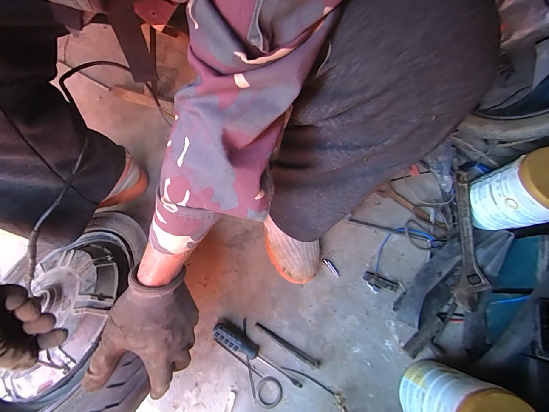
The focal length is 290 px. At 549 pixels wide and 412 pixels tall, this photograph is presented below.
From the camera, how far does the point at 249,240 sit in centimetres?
62.4

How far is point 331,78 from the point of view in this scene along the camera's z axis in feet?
0.686

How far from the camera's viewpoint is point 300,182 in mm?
416

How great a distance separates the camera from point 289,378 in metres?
0.557

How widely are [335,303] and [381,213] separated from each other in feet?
0.730

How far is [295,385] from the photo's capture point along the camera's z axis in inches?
21.77

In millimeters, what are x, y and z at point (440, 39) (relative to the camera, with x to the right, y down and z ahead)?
(93, -93, 161)

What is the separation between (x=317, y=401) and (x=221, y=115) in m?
0.553

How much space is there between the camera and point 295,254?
567 millimetres

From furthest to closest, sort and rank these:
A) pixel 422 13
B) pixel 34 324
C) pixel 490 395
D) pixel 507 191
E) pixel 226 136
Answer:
pixel 507 191, pixel 490 395, pixel 34 324, pixel 226 136, pixel 422 13

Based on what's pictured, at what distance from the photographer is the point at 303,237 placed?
1.635ft

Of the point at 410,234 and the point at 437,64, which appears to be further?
the point at 410,234

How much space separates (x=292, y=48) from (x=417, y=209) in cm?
56.8

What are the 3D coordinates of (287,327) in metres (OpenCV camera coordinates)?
(0.024, 0.238, 0.582)

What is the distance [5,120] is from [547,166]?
75.5 centimetres

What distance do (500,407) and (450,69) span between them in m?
0.475

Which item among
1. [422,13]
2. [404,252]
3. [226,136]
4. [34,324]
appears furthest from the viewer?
[404,252]

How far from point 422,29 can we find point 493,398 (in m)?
0.490

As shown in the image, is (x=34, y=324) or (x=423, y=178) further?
(x=423, y=178)

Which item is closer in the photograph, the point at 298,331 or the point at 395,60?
the point at 395,60

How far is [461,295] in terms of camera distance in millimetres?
584

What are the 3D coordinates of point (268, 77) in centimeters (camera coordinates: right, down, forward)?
(-0.4, -8.9, 19.5)

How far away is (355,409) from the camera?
0.553m
